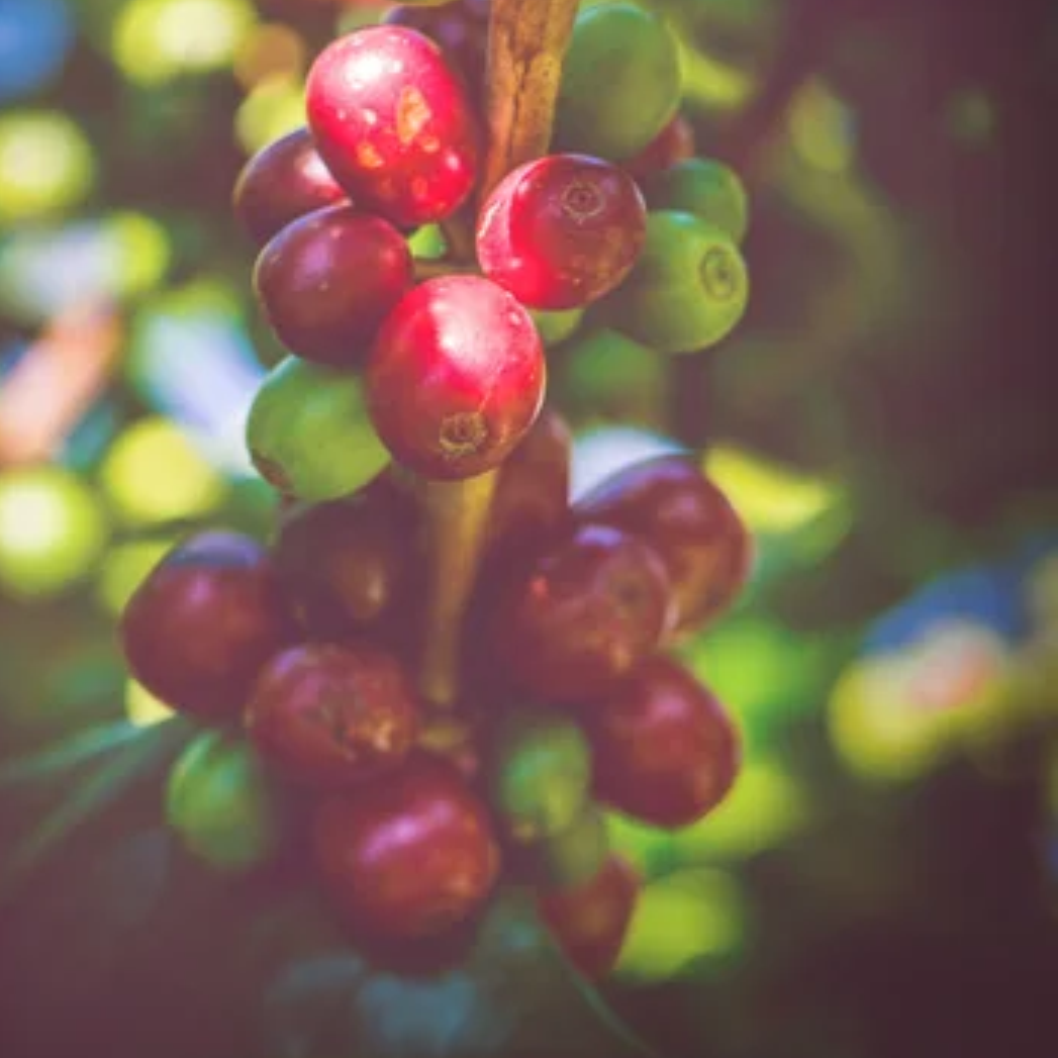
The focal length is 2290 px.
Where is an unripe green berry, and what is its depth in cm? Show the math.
Pixel: (313, 431)
Opposite edges: (274, 371), (350, 495)
Apparent size = √((350 − 274)² + (495 − 371)²) = 145 px
Physical size ≈ 1.2 cm
Distance = focal length × physical size ÷ apparent size = 2290 × 1.2 ÷ 145 = 19.0 cm
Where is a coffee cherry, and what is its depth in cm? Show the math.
Pixel: (456, 377)
Opposite edges: (435, 477), (474, 277)
Apparent size = √((474 − 435)² + (477 − 277)²) = 204 px
Physical size ≈ 1.5 cm
Distance = focal length × physical size ÷ apparent size = 2290 × 1.5 ÷ 204 = 16.8 cm
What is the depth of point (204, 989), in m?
0.225
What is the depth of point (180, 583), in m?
0.219
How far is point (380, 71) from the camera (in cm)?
17.4
